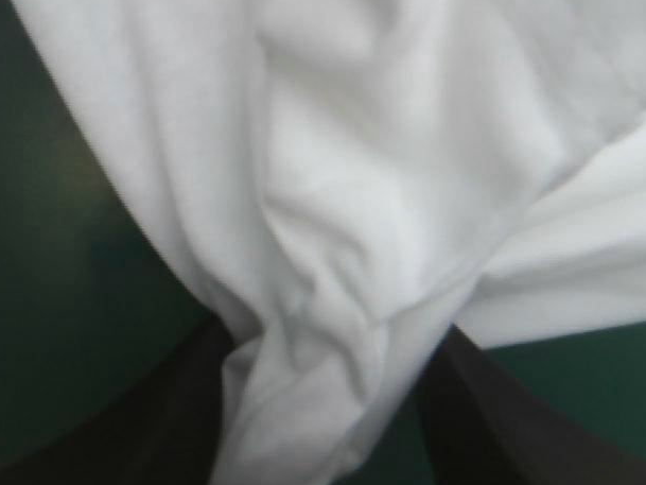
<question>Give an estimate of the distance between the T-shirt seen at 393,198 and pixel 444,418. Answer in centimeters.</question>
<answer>4.2 cm</answer>
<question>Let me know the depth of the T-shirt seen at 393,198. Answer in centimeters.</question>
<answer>10.0 cm</answer>
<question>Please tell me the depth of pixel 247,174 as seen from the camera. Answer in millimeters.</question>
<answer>101 mm</answer>
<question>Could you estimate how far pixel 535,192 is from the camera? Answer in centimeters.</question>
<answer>10.1 cm</answer>
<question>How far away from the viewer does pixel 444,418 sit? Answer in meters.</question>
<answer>0.099 m</answer>
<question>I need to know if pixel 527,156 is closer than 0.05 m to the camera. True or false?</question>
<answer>false</answer>
